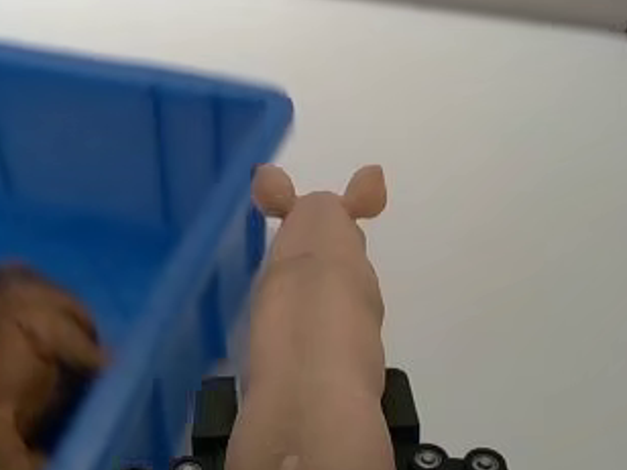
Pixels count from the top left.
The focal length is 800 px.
**Find how much deeper the point at (129,7) is than the point at (23,440) in this image. I need it in inches. Number only.**
10.8

**From the camera, how far is the point at (308,13)? I need it in inches. Number only.**
20.0

**Distance of the point at (566,228) from the lens? I need it in inches. Number only.**
14.2

**I want to know how far the point at (123,285) is from the camera. I need it in inches. Number only.**
12.2

**camera to the point at (125,414) distance pls
I need it in inches. Number only.**
7.2

**is the point at (442,275) closer than 6 in to the camera
Return a boolean.**
False

